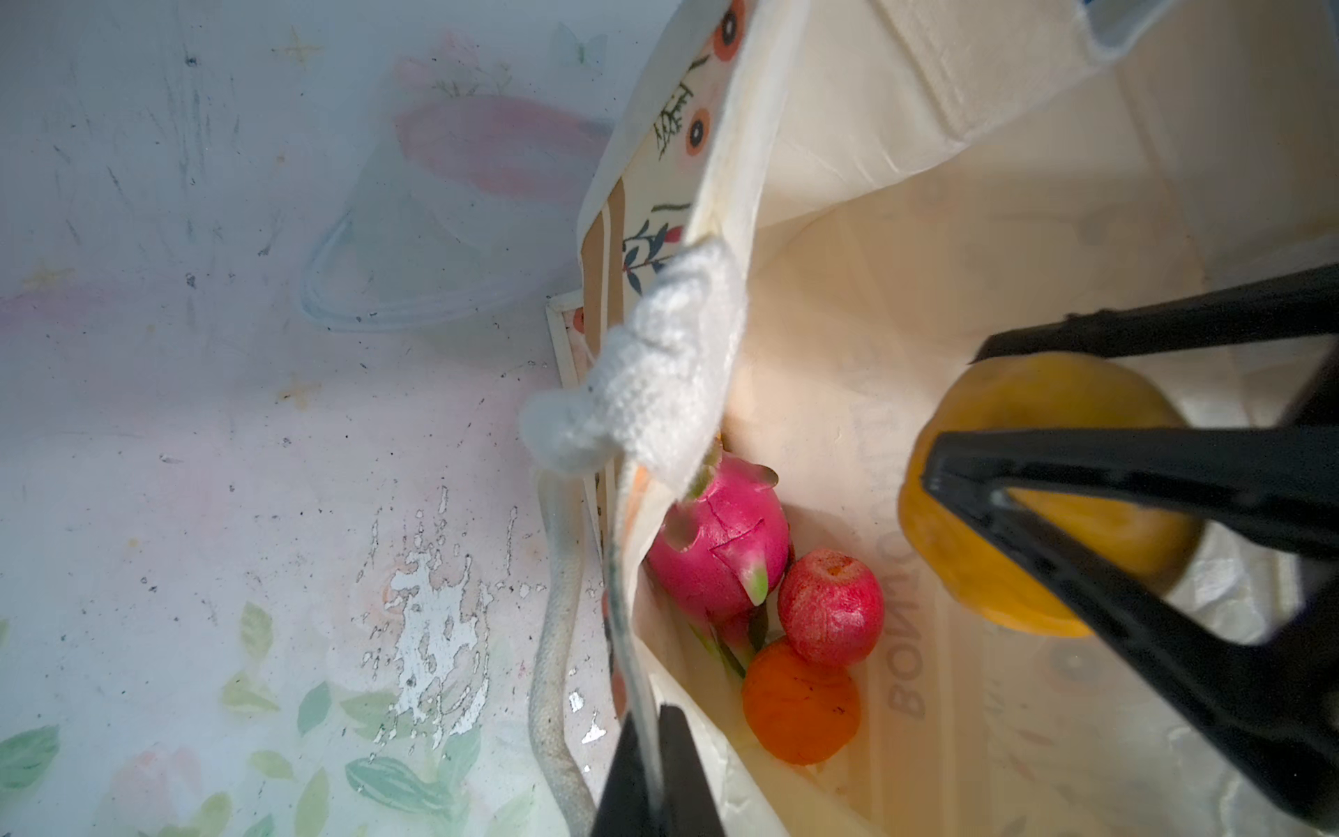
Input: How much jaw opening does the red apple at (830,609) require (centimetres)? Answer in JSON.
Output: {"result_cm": 5.2}
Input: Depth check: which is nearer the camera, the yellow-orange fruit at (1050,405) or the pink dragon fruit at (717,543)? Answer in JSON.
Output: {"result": "yellow-orange fruit"}
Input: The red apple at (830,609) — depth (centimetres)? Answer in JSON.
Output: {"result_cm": 23.4}
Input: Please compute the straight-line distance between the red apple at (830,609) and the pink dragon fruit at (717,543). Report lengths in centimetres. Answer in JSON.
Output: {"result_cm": 6.7}
